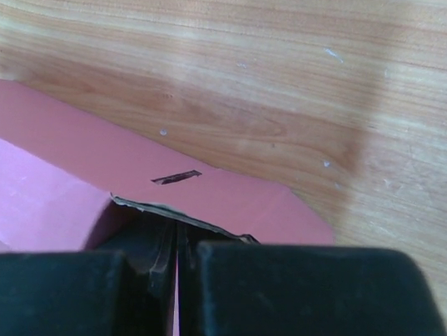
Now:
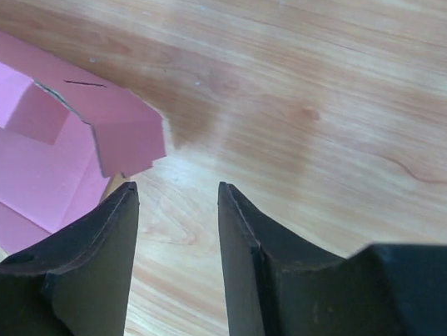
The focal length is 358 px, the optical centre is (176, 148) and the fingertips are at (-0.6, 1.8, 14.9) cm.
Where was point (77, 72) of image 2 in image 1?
[152, 153]
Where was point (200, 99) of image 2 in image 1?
[331, 187]
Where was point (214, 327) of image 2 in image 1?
out of view
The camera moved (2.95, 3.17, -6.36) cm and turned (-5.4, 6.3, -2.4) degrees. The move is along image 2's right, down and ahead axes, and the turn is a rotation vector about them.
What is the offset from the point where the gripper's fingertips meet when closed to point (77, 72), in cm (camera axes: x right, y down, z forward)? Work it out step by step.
Same point in image 1: (152, 153)
Lens distortion: small
Corrected for the turn = (152, 153) rotated by (5.4, -6.3, 2.4) degrees = (112, 117)
Shift in y = 117 − 72 = 45 px
Pixels from centre = 117 − 148 = -31 px
Depth = (focal length × move down − pixels from centre × move ahead) / shift = (358 × 3.17 − (-31) × (-6.36)) / 45 = (1134.86 − 197.16) / 45 = 937.7 / 45 = 20.8 cm
Right of the camera = (x − centre x) × depth / focal length = (77 − 176) × 20.8 / 358 = -5.8 cm
Down from the camera = (y − centre y) × depth / focal length = (72 − 148) × 20.8 / 358 = -4.4 cm
Offset = (right, down, depth) − fingertips = (-5.8, -4.4, 20.8) − (-0.6, 1.8, 14.9) = (-5.2, -6.2, 5.9) cm
Would closing now pinch that exact spot? no
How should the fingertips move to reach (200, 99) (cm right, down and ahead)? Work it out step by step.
Same point in image 1: (331, 187)
Lens distortion: small
Corrected for the turn = (331, 187) rotated by (5.4, -6.3, 2.4) degrees = (284, 158)
Shift in x = 284 − 200 = 84 px
Pixels from centre = 284 − 176 = 108 px
Depth = (focal length × move right − pixels from centre × move ahead) / shift = (358 × 2.95 − 108 × (-6.36)) / 84 = (1056.1 − (-686.88)) / 84 = 1742.98 / 84 = 20.7 cm
Right of the camera = (x − centre x) × depth / focal length = (200 − 176) × 20.7 / 358 = 1.4 cm
Down from the camera = (y − centre y) × depth / focal length = (99 − 148) × 20.7 / 358 = -2.8 cm
Offset = (right, down, depth) − fingertips = (1.4, -2.8, 20.7) − (-0.6, 1.8, 14.9) = (2.0, -4.6, 5.8) cm
Would closing now pinch that exact spot? no
